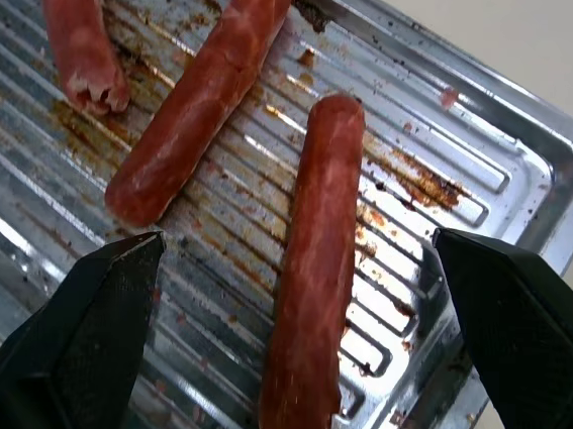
**camera to the tray at (532, 169) distance pls
(Unit: centimetres) Roughly is fine. Number only.**
12

**camera to point (42, 186) distance pls
(Unit: centimetres) Roughly is fine. Number only.**
12

**camera to point (302, 211) distance pls
(Unit: centimetres) Roughly is fine. Number only.**
11

**camera to point (370, 232) distance pls
(Unit: centimetres) Roughly is fine. Number only.**
12

**camera to point (20, 64) distance pls
(Unit: centimetres) Roughly is fine. Number only.**
13

**camera to point (303, 192) distance pls
(Unit: centimetres) Roughly is fine. Number only.**
11

**Estimate the distance between the camera and point (443, 34). (Unit: centimetres) Roughly is fine. Number only.**
14

